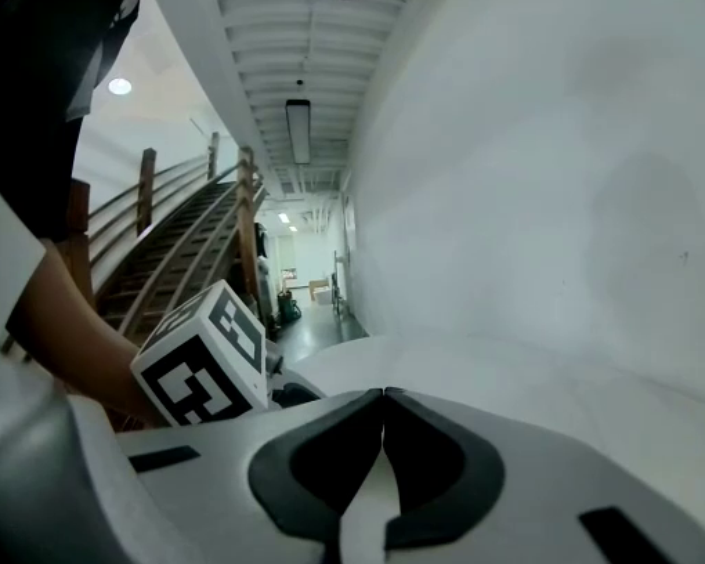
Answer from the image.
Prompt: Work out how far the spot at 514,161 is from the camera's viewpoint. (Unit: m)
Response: about 0.40 m

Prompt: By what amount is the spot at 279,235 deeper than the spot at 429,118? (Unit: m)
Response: about 3.28 m

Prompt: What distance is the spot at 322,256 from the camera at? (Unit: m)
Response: about 4.21 m

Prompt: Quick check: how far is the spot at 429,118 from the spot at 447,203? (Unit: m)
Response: about 0.44 m

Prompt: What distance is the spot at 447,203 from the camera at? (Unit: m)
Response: about 0.74 m

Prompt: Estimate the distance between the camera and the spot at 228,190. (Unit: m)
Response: about 1.86 m

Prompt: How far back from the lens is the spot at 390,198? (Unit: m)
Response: about 1.36 m

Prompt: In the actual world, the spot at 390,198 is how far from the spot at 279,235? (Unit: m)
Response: about 3.19 m

